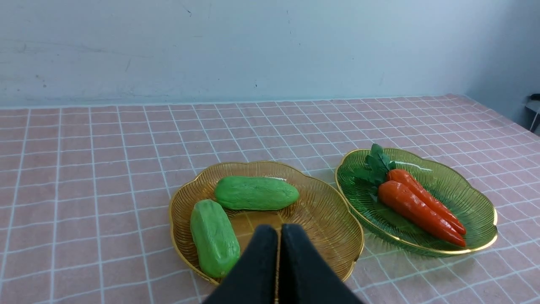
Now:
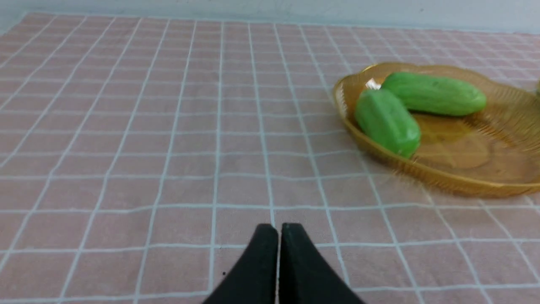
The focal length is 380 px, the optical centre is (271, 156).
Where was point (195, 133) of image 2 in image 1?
[27, 275]
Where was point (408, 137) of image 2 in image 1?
[229, 256]
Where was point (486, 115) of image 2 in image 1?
[300, 204]
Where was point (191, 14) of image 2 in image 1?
[23, 104]
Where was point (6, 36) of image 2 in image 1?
out of view
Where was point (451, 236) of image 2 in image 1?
out of view
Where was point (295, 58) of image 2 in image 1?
[138, 153]
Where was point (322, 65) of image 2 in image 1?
[165, 159]
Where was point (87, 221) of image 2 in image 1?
out of view
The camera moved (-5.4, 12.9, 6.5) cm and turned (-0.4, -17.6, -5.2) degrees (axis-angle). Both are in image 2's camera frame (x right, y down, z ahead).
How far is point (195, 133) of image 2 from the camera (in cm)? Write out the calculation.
Match in image 1: (27, 275)
Lens distortion: small
With the camera's turn undone = (27, 275) rotated by (0.4, 17.6, 5.2) degrees = (161, 242)
Parallax in y = 242 - 133 = 109 px
Pixels from centre = 242 - 156 = 86 px
Depth = (focal length * move down - pixels from centre * move ahead) / parallax = (380 * 12.9 - 86 * 6.5) / 109 = (4902 - 559) / 109 = 4343 / 109 = 39.8 cm
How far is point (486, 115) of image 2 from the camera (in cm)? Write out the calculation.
Match in image 1: (300, 204)
Lens distortion: small
With the camera's turn undone = (300, 204) rotated by (0.4, 17.6, 5.2) degrees = (419, 213)
Parallax in y = 213 - 115 = 98 px
Pixels from centre = 213 - 156 = 57 px
Depth = (focal length * move down - pixels from centre * move ahead) / parallax = (380 * 12.9 - 57 * 6.5) / 98 = (4902 - 370.5) / 98 = 4531.5 / 98 = 46.2 cm
